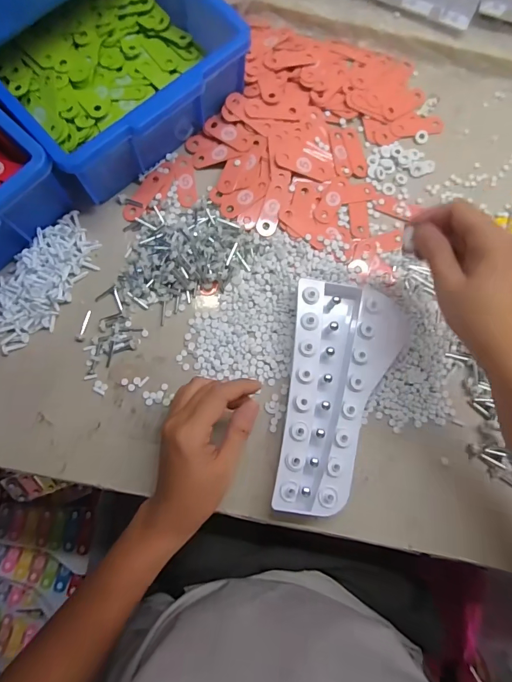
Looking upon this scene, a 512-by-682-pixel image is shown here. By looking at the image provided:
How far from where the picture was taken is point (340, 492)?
0.369 m

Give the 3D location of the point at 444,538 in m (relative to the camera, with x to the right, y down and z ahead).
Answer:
(0.188, 0.197, 0.403)

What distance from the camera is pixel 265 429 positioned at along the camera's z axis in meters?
0.405

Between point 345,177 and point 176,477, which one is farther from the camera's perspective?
point 345,177

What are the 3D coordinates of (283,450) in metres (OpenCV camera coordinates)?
(0.026, 0.103, 0.371)

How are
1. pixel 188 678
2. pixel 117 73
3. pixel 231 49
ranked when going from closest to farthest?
pixel 188 678, pixel 231 49, pixel 117 73

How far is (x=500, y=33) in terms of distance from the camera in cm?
49.8

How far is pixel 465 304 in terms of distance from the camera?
0.305m

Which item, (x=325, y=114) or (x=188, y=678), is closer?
(x=188, y=678)

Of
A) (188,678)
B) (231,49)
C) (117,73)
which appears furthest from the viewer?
(117,73)

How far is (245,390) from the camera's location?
1.089 feet

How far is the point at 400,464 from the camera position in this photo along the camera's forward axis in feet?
1.348

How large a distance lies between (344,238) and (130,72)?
0.327m

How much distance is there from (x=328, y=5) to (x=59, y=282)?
0.482m

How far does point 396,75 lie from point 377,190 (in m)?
0.168

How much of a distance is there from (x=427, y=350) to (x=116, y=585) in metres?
0.375

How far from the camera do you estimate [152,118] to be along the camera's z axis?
1.197 feet

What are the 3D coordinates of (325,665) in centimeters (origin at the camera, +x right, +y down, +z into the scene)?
(5.3, 25.1, 31.2)

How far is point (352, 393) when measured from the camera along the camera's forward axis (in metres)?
0.385

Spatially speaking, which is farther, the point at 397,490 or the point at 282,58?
the point at 282,58

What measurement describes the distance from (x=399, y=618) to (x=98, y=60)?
29.46 inches

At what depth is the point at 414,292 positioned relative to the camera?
17.28 inches

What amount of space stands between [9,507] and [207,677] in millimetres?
655
